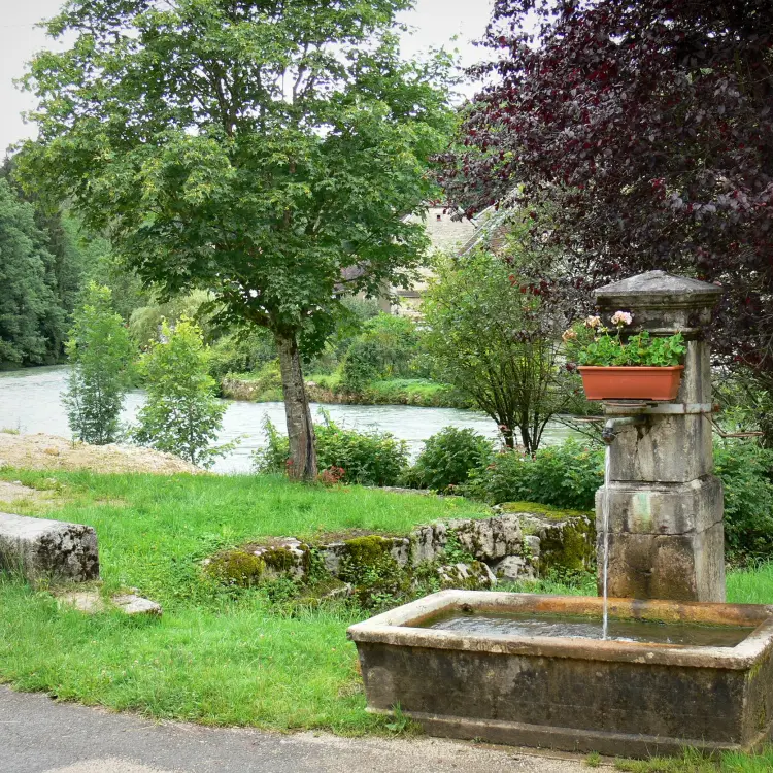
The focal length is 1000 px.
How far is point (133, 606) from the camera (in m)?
6.020
